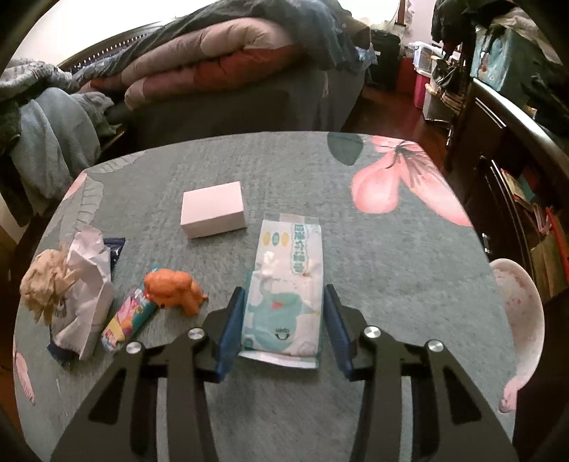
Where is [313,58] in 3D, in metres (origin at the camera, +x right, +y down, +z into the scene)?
(0.056, -0.354, 0.326)

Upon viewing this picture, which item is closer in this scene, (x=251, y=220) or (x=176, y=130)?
(x=251, y=220)

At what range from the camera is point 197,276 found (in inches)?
5.61

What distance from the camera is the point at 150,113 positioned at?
1.566ft

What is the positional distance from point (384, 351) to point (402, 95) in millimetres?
2771

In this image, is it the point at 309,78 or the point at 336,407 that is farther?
the point at 309,78

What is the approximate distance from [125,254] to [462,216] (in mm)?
322

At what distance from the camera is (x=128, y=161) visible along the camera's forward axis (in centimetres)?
24.6

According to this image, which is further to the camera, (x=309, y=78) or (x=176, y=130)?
(x=176, y=130)

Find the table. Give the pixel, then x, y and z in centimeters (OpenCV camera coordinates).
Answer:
(391, 284), at (7.2, 3.3, 13.4)

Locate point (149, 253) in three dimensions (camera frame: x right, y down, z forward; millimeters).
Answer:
(-112, 15, 154)

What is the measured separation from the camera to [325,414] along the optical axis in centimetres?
8.9

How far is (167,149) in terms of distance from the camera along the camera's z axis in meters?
0.249

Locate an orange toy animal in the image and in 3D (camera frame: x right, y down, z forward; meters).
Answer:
(174,286), at (-0.058, 0.026, 0.102)

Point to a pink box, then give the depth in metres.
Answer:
(213, 209), 0.153 metres

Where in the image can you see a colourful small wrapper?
(130, 318)

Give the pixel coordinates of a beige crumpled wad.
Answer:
(44, 280)

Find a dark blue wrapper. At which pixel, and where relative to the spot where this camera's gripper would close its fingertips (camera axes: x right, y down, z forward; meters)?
(116, 248), offset (-0.157, -0.025, 0.028)

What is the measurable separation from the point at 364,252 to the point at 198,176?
6.81 inches

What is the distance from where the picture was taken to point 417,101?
5.172 ft

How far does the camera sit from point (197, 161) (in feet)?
0.734

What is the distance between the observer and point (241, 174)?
0.205m

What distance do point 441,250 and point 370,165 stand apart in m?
0.114
